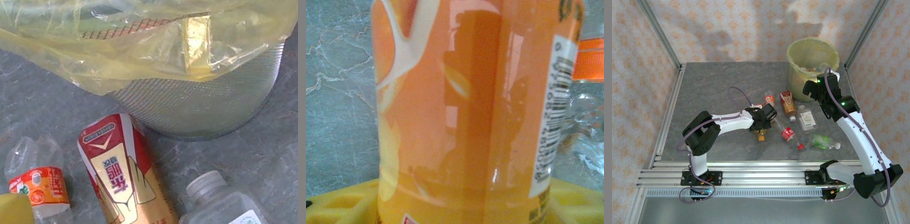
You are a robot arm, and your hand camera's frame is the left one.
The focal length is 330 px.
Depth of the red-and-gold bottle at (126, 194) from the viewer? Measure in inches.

Roughly 13.1 in.

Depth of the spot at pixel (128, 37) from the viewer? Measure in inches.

Roughly 6.2 in.

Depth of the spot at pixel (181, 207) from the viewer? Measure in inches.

Roughly 14.8 in.

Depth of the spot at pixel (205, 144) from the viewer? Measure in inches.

Roughly 15.4 in.

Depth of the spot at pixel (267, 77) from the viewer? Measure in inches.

Roughly 11.9 in.

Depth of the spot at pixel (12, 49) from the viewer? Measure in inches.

Roughly 6.8 in.

